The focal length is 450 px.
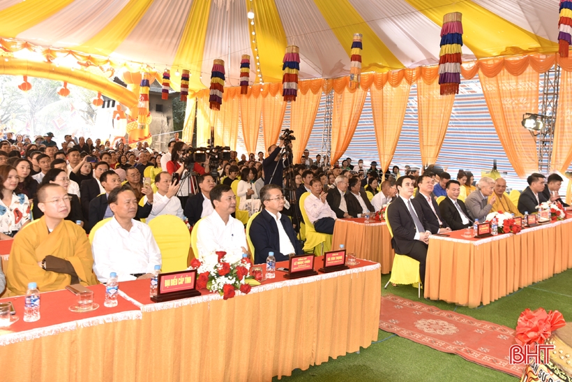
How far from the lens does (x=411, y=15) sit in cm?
834

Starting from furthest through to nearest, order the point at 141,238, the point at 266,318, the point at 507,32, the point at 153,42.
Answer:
the point at 153,42 > the point at 507,32 > the point at 141,238 > the point at 266,318

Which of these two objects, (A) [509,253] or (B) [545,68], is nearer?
(A) [509,253]

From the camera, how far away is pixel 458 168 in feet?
34.1

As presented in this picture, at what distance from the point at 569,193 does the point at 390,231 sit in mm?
5530

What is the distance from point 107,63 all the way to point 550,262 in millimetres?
12264

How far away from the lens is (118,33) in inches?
441

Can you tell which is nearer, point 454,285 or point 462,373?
point 462,373

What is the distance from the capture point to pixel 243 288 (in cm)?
245

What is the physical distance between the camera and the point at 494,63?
8.86 metres

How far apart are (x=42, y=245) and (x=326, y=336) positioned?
1857 millimetres

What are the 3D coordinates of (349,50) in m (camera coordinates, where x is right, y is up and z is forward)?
(1.46, 3.20, 10.33)

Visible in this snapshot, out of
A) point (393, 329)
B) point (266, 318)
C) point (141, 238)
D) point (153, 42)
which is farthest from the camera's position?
point (153, 42)

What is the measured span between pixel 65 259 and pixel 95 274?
0.32m

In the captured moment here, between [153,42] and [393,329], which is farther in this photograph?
[153,42]

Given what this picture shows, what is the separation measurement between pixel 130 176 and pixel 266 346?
3436 mm

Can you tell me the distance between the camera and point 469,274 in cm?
434

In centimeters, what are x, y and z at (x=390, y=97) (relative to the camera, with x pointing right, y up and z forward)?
(251, 224, 1081)

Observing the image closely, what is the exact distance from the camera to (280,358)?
2.76m

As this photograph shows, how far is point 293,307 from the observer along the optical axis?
9.16 ft

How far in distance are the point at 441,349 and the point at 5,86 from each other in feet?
68.8

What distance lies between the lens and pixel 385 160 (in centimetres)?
1099

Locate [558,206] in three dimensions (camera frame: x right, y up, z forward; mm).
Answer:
(3858, -217, 6402)
